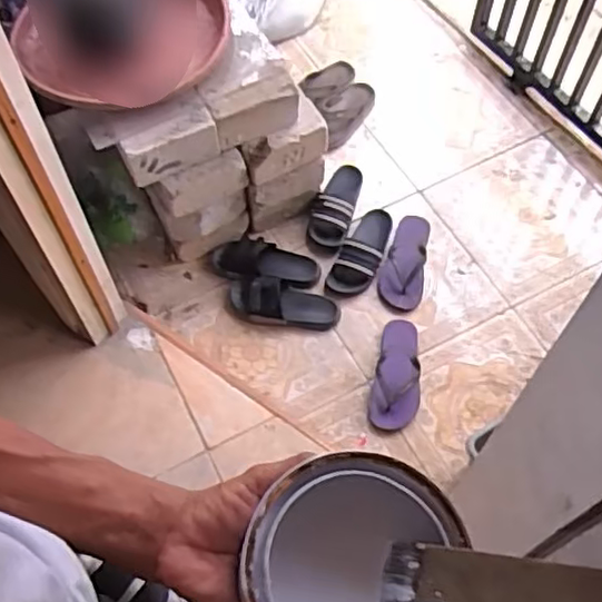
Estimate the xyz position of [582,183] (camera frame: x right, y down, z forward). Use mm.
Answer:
(724, -303, 1862)

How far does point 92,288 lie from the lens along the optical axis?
1.457m

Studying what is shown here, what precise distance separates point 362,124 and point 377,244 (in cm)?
41.0

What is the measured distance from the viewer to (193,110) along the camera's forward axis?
1.492m

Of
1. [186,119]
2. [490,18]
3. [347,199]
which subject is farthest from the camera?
[490,18]

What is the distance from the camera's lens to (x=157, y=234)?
5.687 feet

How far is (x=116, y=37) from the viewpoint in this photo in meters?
1.800

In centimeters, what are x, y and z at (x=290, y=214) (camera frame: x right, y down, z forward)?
(-2.7, -22.2, 181.1)

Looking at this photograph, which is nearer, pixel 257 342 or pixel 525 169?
pixel 257 342

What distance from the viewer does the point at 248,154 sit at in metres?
1.573

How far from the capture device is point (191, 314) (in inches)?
67.23

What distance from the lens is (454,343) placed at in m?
1.644

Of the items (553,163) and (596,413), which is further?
(553,163)

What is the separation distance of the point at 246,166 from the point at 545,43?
90.6 cm

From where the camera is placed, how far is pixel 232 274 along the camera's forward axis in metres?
1.730

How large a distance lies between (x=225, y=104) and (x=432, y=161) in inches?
25.93

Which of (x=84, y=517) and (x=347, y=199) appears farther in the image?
(x=347, y=199)

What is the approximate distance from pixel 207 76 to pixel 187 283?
0.489m

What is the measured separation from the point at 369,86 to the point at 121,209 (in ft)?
2.590

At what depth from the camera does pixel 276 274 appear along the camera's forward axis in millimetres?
1719

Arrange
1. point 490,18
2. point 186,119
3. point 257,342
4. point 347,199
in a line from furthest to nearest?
point 490,18 → point 347,199 → point 257,342 → point 186,119

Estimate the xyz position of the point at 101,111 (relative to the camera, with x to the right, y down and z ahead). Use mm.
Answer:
(-460, -436, 1619)

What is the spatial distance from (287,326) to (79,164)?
2.159ft
